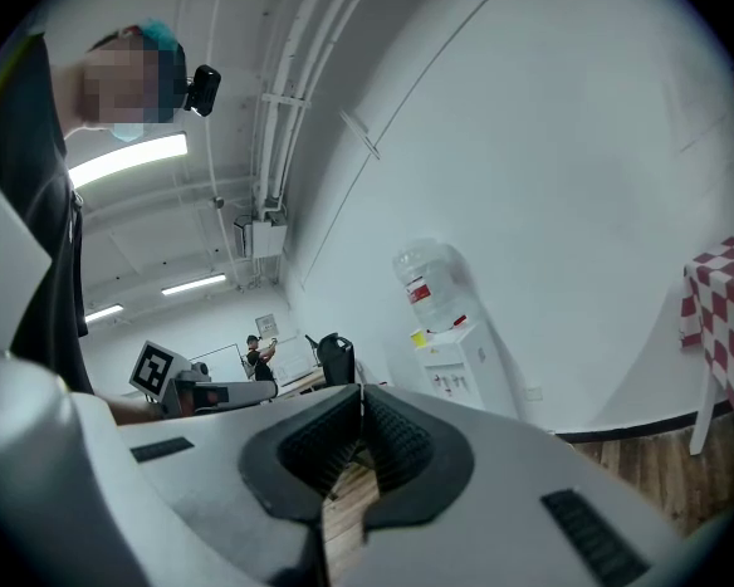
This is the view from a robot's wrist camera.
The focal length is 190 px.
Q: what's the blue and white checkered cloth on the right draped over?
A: The checkered cloth is red and white, not blue and white, and it's draped over what looks like a table with white legs.
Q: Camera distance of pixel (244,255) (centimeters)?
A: 281
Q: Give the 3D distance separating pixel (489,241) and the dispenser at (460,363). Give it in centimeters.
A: 57
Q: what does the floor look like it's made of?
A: It looks like wood or wood-effect planks.
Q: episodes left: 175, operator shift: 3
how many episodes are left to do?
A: There are 175 episodes left.
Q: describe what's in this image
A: A fisheye view past a gripper's dark jaws shows a white-walled room with a water dispenser, a checkered cloth on the right, a person with a blurred face leaning in at upper left, and another person in the background.
